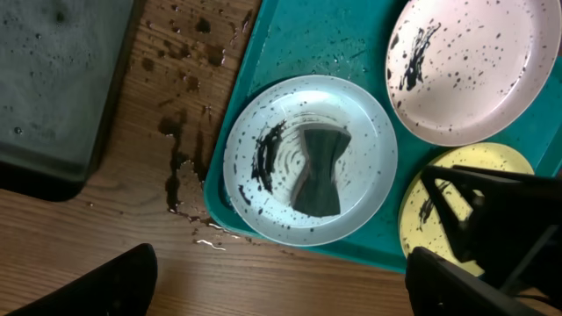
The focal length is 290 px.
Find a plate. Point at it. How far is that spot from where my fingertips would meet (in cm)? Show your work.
Where the fingertips would meet: pixel (278, 259), depth ~ 9.5 cm
Plate: pixel (311, 99), depth ~ 29.6 cm
Forward = object depth - fingertip depth = 29.6 - 9.5 = 20.1 cm
Right of the fingertips ~ 3.1 cm
Down from the fingertips ~ -9.5 cm
Total distance = sqrt(forward**2 + right**2 + down**2) = sqrt(20.1**2 + 3.1**2 + (-9.5)**2) = 22.4 cm
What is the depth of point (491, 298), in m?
0.061
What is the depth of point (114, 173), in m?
0.290
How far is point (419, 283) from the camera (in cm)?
8.7
